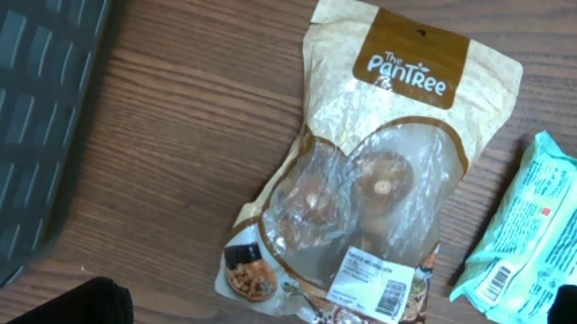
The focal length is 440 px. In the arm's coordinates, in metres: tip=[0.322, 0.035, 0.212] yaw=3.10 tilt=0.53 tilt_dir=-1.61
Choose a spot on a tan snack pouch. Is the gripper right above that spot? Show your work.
Tan snack pouch: at (329, 258)
Going straight down, the gripper lands at: (334, 224)
Offset right in the picture ≈ -0.003 m
Offset up in the picture ≈ -0.022 m
Picture right, in the arm's axes = (cos(yaw), sin(yaw)) = (cos(3.10), sin(3.10)) = (-0.999, 0.042)
Picture up, in the arm's axes = (-sin(yaw), cos(yaw)) = (-0.042, -0.999)
Move = offset right * picture right + offset up * picture up = -0.003 * (-0.999, 0.042) + (-0.022) * (-0.042, -0.999) = (0.004, 0.022) m
Target = tip + move = (0.322, 0.035) + (0.004, 0.022) = (0.326, 0.057) m
Distance to move = sqrt(0.004^2 + 0.022^2) = 0.022 m
Lined up (within 0.02 m)? 0.022 >= 0.02, so no
